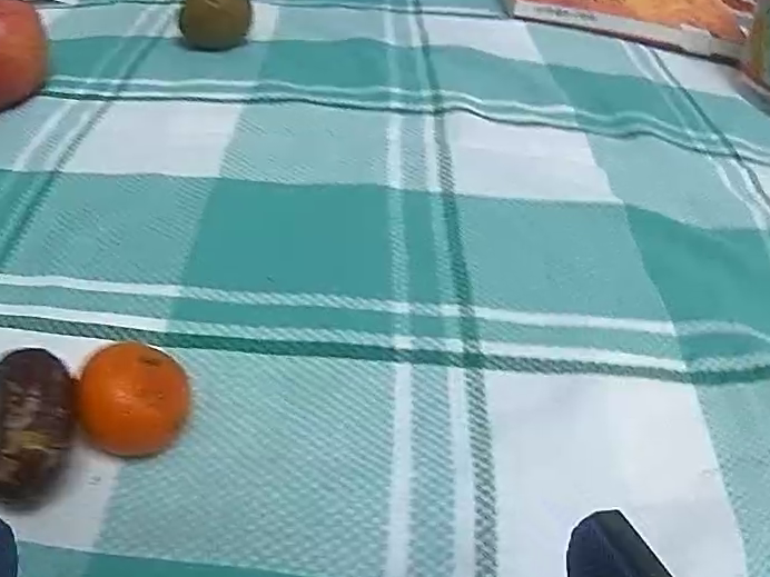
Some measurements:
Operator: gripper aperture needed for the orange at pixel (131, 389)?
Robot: 0.030 meters
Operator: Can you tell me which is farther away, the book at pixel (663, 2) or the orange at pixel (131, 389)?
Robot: The book
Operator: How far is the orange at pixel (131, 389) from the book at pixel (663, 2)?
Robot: 0.526 meters
